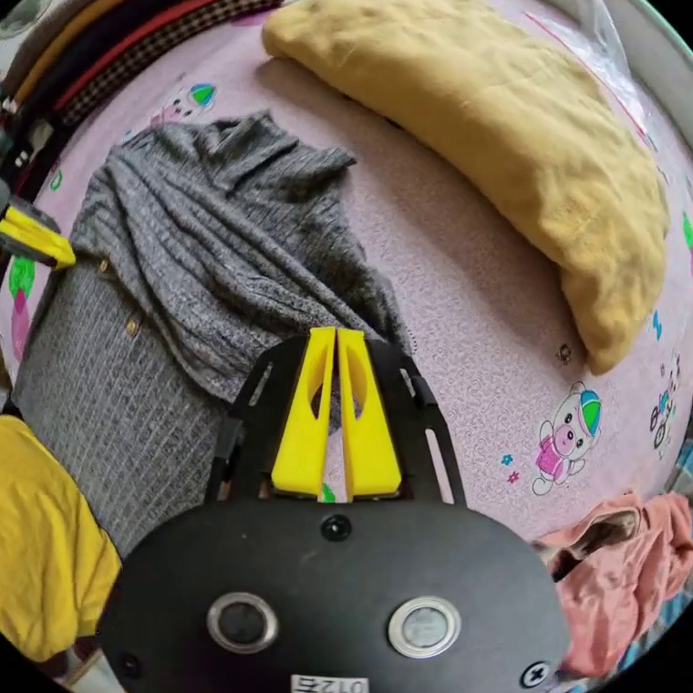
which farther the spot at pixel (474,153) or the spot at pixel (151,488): spot at pixel (151,488)
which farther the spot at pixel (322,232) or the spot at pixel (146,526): spot at pixel (146,526)
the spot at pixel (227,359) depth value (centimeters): 24
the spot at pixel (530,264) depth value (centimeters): 26
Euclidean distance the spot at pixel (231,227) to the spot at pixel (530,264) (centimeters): 35
